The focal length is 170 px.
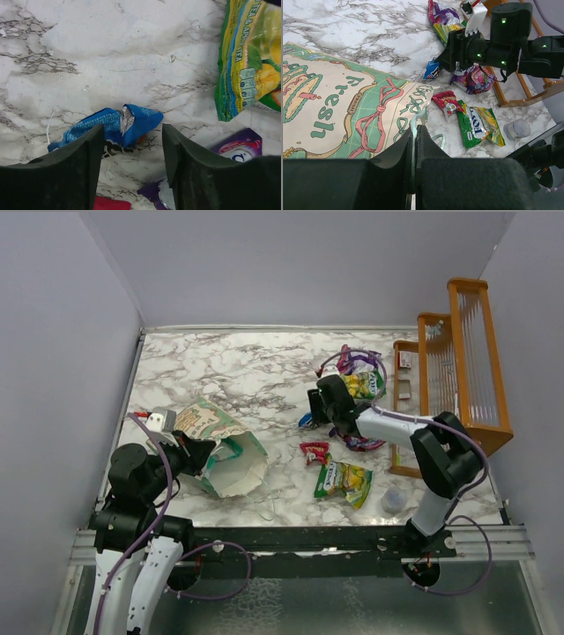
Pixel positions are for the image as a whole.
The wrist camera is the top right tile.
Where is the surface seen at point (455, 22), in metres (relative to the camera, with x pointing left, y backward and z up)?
(-0.115, -0.642, 0.319)

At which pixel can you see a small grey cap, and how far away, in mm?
(517, 129), 532 mm

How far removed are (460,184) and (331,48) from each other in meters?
0.483

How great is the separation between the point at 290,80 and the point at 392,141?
141 millimetres

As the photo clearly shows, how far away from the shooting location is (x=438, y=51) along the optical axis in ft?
1.913

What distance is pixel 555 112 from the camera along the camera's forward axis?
748mm

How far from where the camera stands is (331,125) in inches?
6.23

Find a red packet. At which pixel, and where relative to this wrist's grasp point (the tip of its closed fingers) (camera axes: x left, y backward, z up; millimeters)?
(447, 100), offset (-68, -318, 37)

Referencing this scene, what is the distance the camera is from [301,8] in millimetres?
429

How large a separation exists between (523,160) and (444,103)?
12.70 inches

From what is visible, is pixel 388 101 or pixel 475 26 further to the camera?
pixel 475 26

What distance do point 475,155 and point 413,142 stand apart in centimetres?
41.7

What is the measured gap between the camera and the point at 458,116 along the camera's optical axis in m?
0.493

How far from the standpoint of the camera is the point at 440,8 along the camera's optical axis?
630mm

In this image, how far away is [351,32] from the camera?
18.31 inches

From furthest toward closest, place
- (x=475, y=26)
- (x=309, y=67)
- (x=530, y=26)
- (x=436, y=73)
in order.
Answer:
(x=436, y=73)
(x=475, y=26)
(x=530, y=26)
(x=309, y=67)

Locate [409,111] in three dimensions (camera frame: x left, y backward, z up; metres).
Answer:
(0.015, -0.164, -0.004)

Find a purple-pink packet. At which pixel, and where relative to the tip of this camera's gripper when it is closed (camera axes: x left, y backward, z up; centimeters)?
(476, 80), offset (-16.6, -38.3, 10.1)

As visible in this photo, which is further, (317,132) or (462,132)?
(462,132)

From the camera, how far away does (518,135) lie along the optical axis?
0.535 metres
